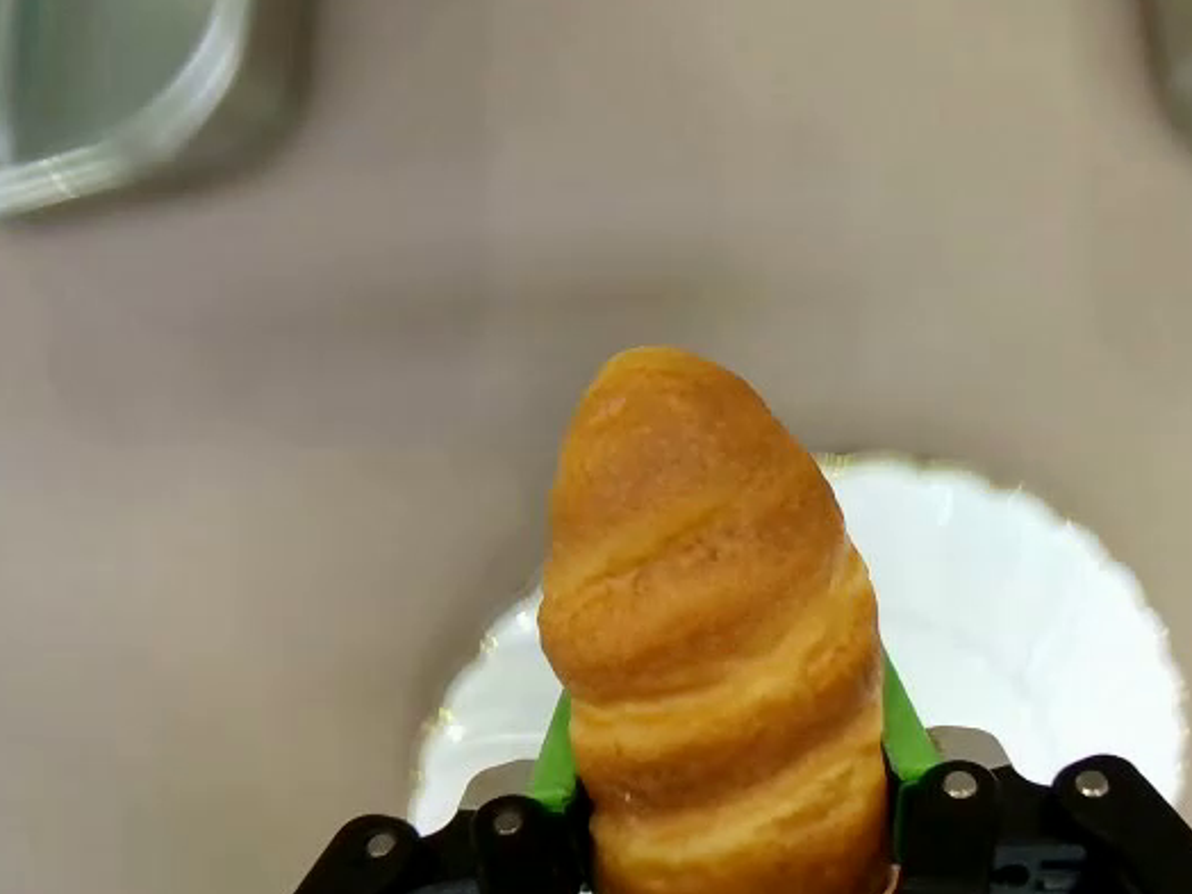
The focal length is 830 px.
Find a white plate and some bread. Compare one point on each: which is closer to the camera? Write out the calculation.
White plate: pixel (1022, 635), depth ~ 19.6 cm
Bread: pixel (710, 633), depth ~ 10.2 cm
Compare the depths: 10.2 < 19.6
Closer to the camera: bread
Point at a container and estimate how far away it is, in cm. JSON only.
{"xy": [119, 44], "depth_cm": 16.2}
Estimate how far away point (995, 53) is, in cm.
17.8
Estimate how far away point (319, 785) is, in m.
0.208
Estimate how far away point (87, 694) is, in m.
0.200
